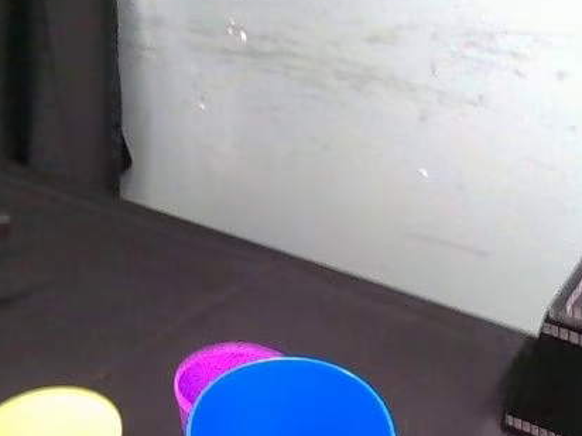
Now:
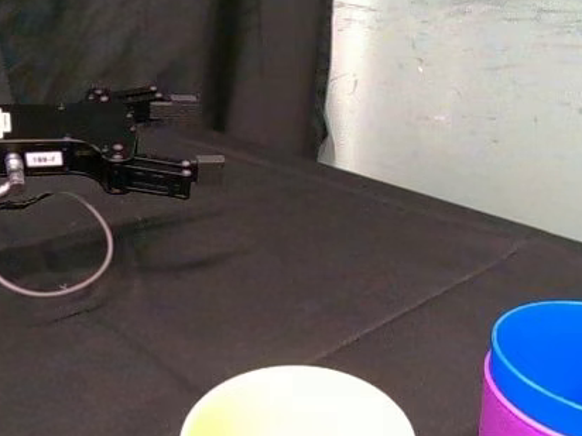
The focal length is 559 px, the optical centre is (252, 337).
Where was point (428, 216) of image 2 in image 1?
[201, 245]
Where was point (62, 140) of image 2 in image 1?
out of view
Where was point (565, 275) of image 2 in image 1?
[296, 290]
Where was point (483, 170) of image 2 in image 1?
[261, 193]
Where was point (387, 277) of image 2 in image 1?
[162, 302]
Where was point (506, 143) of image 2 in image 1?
[275, 171]
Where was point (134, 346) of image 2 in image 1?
out of view
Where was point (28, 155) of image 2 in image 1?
out of view
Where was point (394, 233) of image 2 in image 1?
[172, 262]
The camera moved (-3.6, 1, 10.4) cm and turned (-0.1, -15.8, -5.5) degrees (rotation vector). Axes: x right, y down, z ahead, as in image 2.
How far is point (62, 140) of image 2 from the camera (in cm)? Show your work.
Same point in image 1: out of view, so can't triangulate
Depth ≈ 33.6 cm
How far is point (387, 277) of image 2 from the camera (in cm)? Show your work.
Same point in image 1: (162, 302)
Lens distortion: small
Without the rotation = (162, 302) rotated by (0.1, 15.8, 5.5) degrees = (321, 300)
Parallax in x = 321 - 387 = -66 px
Pixels from centre = 321 - 252 = 69 px
Depth = (focal length × move right - pixels from centre × move ahead) / parallax = (559 × (-3.6) - 69 × 10.4) / (-66) = (-2012.4 - 717.6) / (-66) = -2730 / (-66) = 41.4 cm
